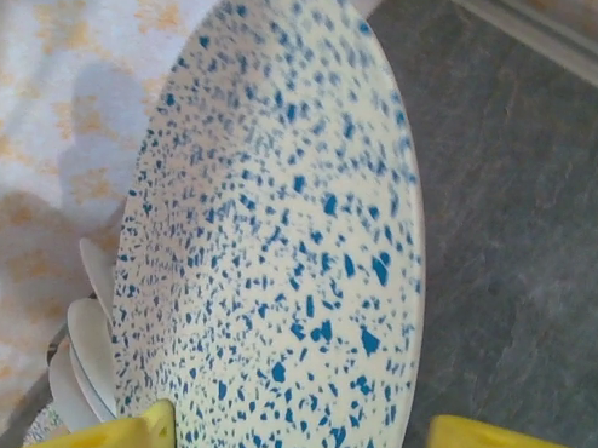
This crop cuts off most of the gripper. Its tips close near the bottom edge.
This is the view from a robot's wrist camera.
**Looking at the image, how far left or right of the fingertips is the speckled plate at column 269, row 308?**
left 0.008 metres

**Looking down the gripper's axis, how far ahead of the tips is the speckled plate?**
roughly 0.077 metres

